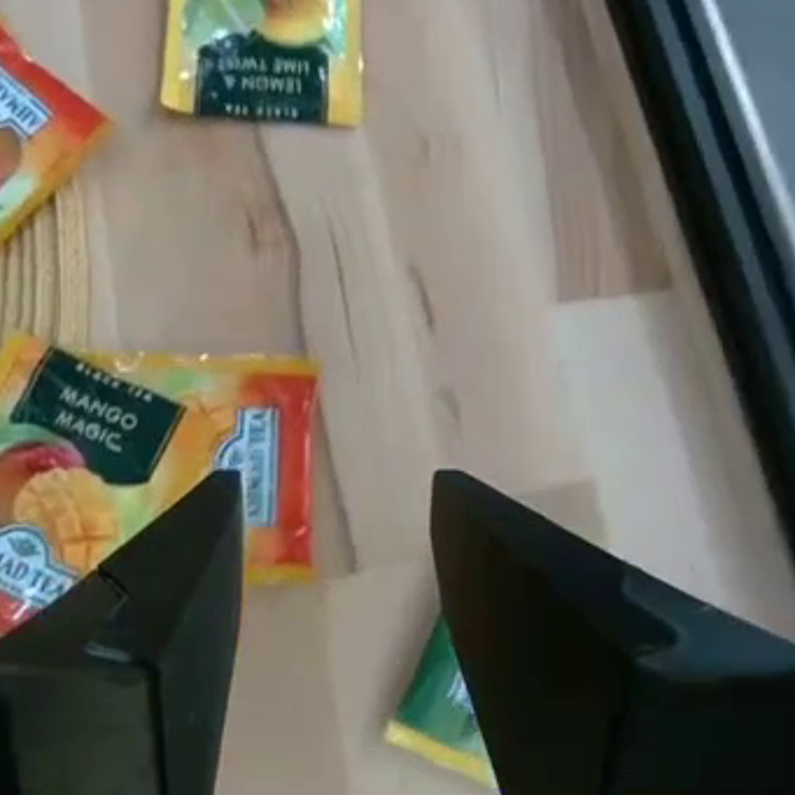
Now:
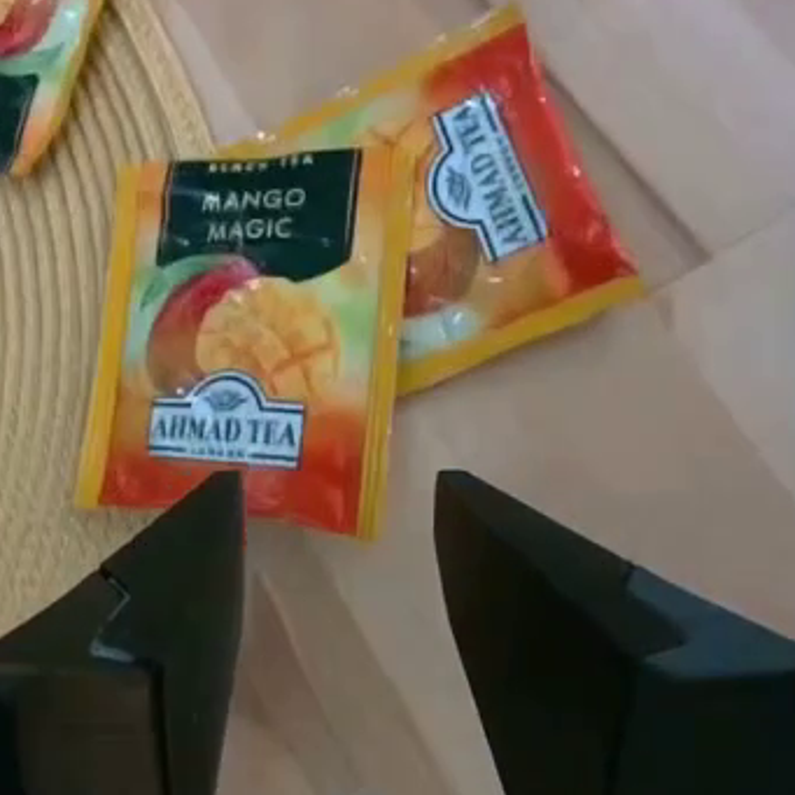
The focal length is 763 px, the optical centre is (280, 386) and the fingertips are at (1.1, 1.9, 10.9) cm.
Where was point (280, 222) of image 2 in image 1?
[112, 435]
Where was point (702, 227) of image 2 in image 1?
[362, 551]
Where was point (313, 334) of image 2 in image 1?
[104, 526]
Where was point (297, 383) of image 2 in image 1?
[79, 556]
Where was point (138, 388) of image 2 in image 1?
out of view
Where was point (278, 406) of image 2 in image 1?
[60, 568]
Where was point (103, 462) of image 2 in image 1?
out of view
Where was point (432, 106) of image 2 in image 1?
[241, 400]
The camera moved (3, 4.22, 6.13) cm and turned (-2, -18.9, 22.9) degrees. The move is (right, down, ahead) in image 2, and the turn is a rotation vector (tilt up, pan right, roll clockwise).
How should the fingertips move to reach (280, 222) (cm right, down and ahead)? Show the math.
Same point in image 1: (112, 435)
Lens distortion: small
Without the rotation = (112, 435) rotated by (2, 18.9, -22.9) degrees = (387, 419)
Shift in y = 419 - 222 = 197 px
Pixels from centre = 419 - 386 = 33 px
Depth = (focal length · move down - pixels from centre · move ahead) / shift = (763 · 4.22 - 33 · 6.13) / 197 = (3219.86 - 202.29) / 197 = 3017.57 / 197 = 15.3 cm
Right of the camera = (x - centre x) · depth / focal length = (280 - 280) · 15.3 / 763 = 0.0 cm
Down from the camera = (y - centre y) · depth / focal length = (222 - 386) · 15.3 / 763 = -3.3 cm
Offset = (right, down, depth) - fingertips = (0.0, -3.3, 15.3) - (1.1, 1.9, 10.9) = (-1.1, -5.2, 4.4) cm
If I closed now, would that point be between the fingertips? no
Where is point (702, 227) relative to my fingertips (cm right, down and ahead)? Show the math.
Same point in image 1: (362, 551)
Lens distortion: small
Without the rotation = (362, 551) rotated by (2, 18.9, -22.9) degrees = (689, 437)
Shift in y = 437 - 227 = 210 px
Pixels from centre = 437 - 386 = 51 px
Depth = (focal length · move down - pixels from centre · move ahead) / shift = (763 · 4.22 - 51 · 6.13) / 210 = (3219.86 - 312.63) / 210 = 2907.23 / 210 = 13.8 cm
Right of the camera = (x - centre x) · depth / focal length = (702 - 280) · 13.8 / 763 = 7.6 cm
Down from the camera = (y - centre y) · depth / focal length = (227 - 386) · 13.8 / 763 = -2.9 cm
Offset = (right, down, depth) - fingertips = (7.6, -2.9, 13.8) - (1.1, 1.9, 10.9) = (6.5, -4.8, 2.9) cm
If I closed now, would that point be between the fingertips? no
